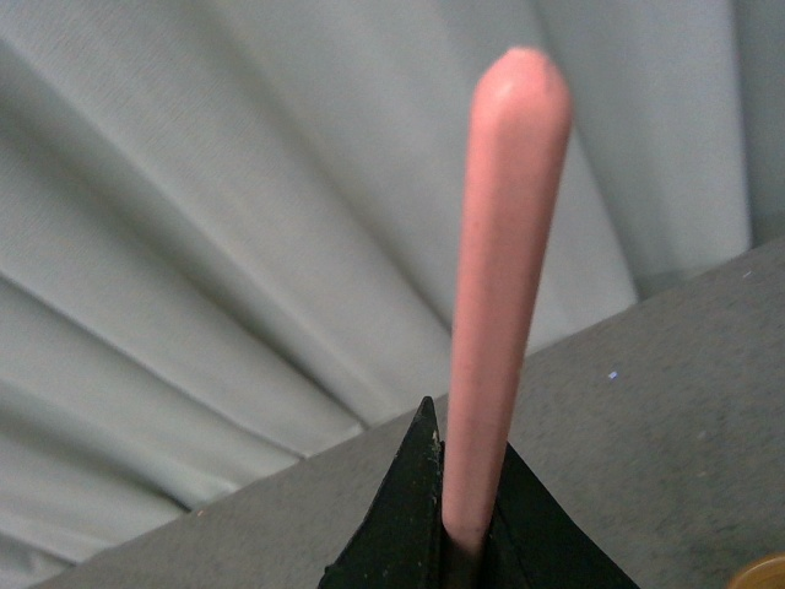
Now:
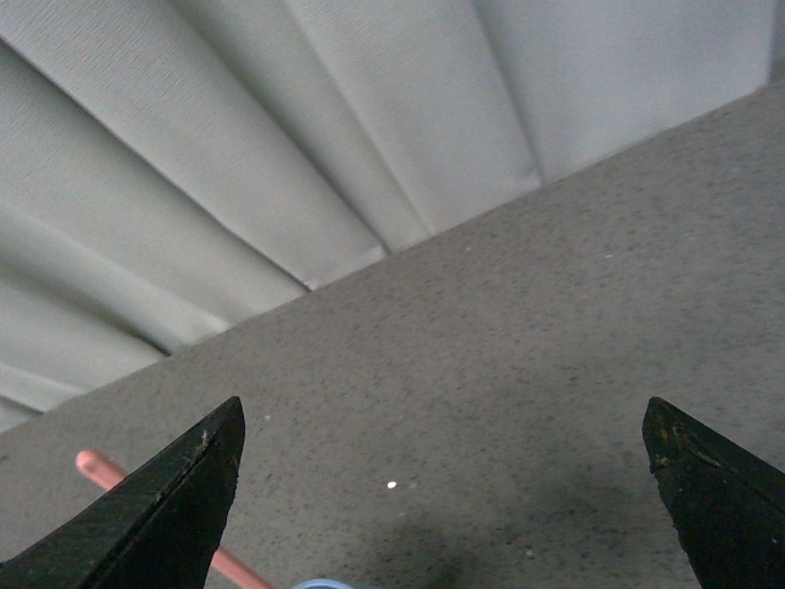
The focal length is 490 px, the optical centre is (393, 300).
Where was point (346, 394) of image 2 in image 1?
[329, 555]
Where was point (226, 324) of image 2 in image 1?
[236, 486]
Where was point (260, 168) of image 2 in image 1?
[260, 384]
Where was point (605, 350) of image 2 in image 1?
hidden
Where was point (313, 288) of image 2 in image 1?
[307, 457]
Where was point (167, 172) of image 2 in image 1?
[192, 393]
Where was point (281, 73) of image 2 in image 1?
[274, 321]
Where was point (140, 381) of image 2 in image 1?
[162, 535]
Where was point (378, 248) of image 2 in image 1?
[357, 426]
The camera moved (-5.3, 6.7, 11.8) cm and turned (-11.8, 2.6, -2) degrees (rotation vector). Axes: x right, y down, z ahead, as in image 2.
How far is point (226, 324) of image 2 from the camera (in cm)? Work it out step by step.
Match in image 1: (236, 486)
Lens distortion: small
With the camera's turn undone = (236, 486) rotated by (11.8, -2.6, 2) degrees = (216, 374)
Shift in y = 374 - 324 = 50 px
Pixels from centre = 374 - 300 = 74 px
Depth = (focal length × move down - pixels from centre × move ahead) / shift = (490 × 6.7 - 74 × 11.8) / 50 = (3283 - 873.2) / 50 = 2409.8 / 50 = 48.2 cm
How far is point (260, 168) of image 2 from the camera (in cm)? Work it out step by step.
Match in image 1: (260, 384)
Lens distortion: small
With the camera's turn undone = (260, 384) rotated by (11.8, -2.6, 2) degrees = (237, 278)
Shift in y = 278 - 168 = 110 px
Pixels from centre = 278 - 300 = -22 px
Depth = (focal length × move down - pixels from centre × move ahead) / shift = (490 × 6.7 - (-22) × 11.8) / 110 = (3283 - (-259.6)) / 110 = 3542.6 / 110 = 32.2 cm
